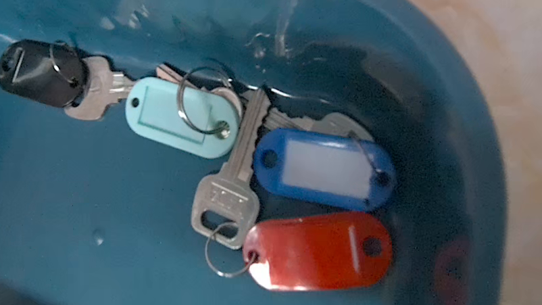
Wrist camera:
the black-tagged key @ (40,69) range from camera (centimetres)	19
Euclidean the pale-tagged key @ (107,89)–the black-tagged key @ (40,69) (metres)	0.03
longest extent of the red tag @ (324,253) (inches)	2
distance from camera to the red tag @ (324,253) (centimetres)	15
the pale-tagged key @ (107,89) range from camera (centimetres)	19
